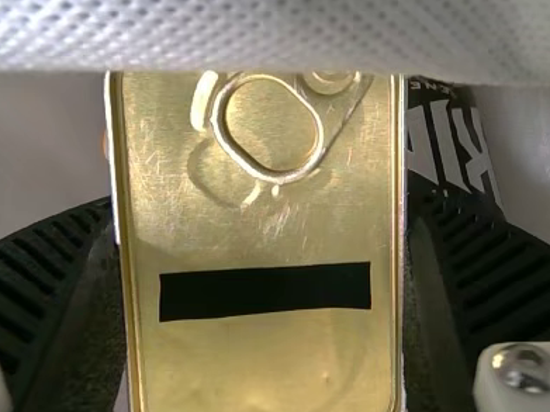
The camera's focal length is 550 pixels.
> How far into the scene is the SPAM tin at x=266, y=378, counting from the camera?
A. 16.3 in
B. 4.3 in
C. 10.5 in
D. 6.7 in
B
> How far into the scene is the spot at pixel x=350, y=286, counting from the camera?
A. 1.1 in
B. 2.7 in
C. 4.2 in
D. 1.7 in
C
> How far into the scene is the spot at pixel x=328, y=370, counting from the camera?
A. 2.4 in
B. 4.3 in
B
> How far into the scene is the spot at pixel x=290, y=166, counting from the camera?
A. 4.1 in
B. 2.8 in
A
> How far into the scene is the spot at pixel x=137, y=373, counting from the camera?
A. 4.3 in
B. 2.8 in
A
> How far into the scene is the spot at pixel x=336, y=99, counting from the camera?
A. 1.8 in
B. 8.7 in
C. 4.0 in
C
